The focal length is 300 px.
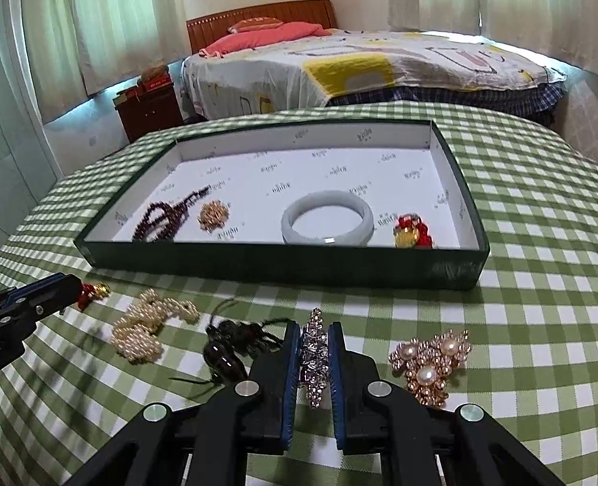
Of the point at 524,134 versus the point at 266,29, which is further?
the point at 266,29

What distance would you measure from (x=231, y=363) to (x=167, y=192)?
24.9 centimetres

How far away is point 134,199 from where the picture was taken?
304 mm

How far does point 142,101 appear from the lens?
1.757 meters

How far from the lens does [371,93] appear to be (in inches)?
23.67

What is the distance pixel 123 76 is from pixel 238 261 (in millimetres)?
2483

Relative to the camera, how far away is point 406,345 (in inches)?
5.50

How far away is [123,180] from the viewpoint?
0.395 m

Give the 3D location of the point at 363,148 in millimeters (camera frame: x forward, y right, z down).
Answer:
(323, 72, -109)

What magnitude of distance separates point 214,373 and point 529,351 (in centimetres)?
17.8

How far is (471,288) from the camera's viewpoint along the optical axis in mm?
162

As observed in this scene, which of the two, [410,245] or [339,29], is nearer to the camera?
[410,245]

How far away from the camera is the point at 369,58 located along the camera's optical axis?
0.565 m

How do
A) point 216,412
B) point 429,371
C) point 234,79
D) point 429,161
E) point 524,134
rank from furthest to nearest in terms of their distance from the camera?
point 234,79
point 524,134
point 429,161
point 429,371
point 216,412

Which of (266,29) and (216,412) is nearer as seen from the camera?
(216,412)

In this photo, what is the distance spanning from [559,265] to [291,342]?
20.7 centimetres

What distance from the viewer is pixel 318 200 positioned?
0.245 meters

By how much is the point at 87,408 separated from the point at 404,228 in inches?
9.99

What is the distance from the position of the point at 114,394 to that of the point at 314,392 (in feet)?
0.438

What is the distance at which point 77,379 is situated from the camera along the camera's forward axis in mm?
152

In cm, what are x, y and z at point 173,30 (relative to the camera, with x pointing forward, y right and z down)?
(174.0, -100.1, -167.0)

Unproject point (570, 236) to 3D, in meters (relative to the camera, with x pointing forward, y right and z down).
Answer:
(0.178, 0.233, -0.010)

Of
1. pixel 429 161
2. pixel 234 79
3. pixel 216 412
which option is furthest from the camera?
pixel 234 79
